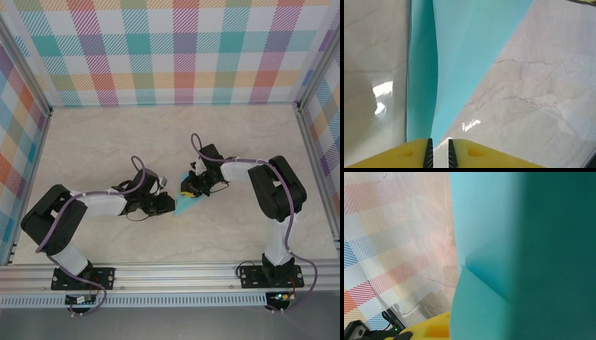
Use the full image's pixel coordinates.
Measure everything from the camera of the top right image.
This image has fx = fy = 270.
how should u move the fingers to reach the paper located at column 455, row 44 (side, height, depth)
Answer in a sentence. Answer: To land the fingertips on the paper located at column 455, row 44, translate the gripper 0.7 centimetres to the right, 2.2 centimetres up and 4.3 centimetres forward.
